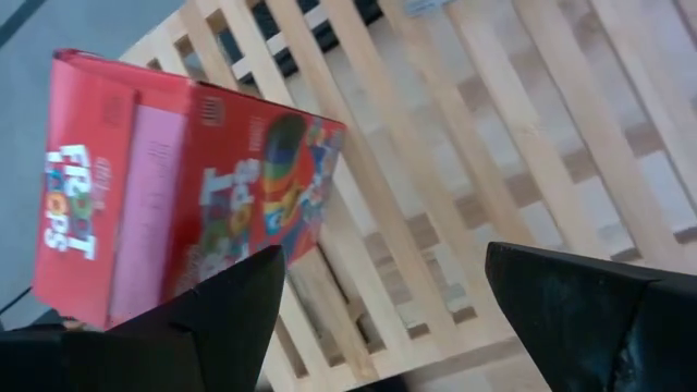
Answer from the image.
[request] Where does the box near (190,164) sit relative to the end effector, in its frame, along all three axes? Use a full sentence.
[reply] From the current fingertip position, the box is reached by moving 2.0 inches left, 1.3 inches up and 0.4 inches back.
